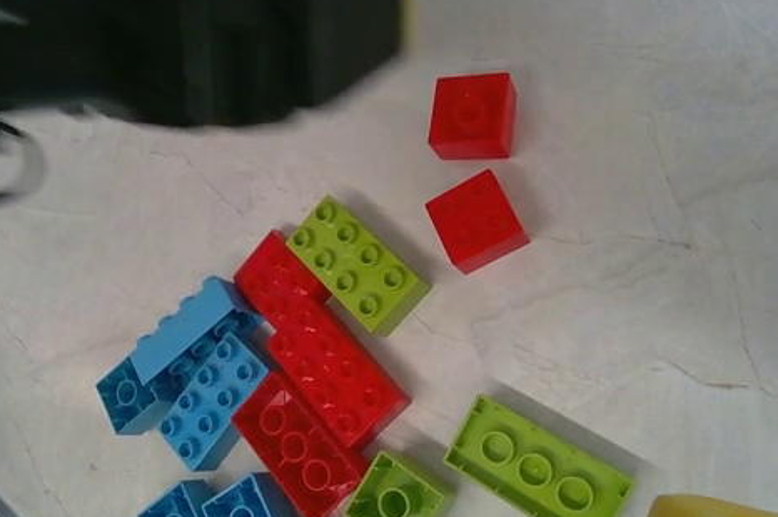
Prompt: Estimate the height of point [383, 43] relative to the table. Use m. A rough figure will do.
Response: 0.13 m

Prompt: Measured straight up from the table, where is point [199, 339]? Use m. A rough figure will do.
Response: 0.02 m

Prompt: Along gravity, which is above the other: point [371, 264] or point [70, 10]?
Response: point [70, 10]

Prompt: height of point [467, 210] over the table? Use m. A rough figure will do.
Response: 0.02 m

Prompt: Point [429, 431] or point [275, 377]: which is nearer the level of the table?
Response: point [429, 431]

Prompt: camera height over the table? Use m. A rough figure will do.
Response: 0.28 m

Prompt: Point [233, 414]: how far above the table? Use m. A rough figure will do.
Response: 0.02 m

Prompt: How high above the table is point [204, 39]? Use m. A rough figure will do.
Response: 0.18 m

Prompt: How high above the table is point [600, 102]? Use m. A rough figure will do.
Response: 0.00 m

